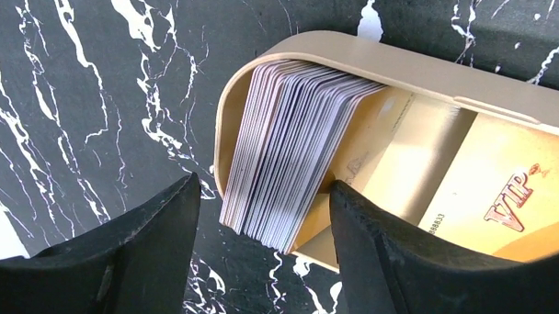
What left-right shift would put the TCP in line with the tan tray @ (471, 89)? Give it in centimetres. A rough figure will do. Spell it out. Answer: seven centimetres right
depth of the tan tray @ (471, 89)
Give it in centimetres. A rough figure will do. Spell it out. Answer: twelve centimetres
